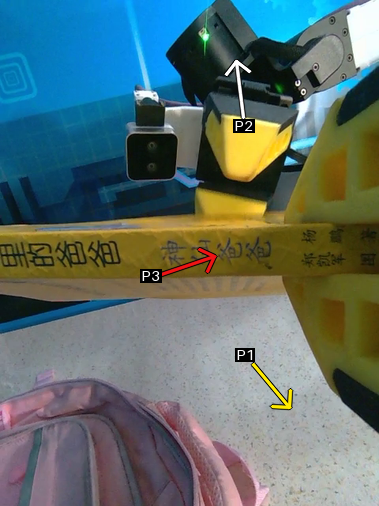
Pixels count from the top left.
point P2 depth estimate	10.6 inches
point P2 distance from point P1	14.1 inches
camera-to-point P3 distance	2.6 inches
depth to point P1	13.5 inches
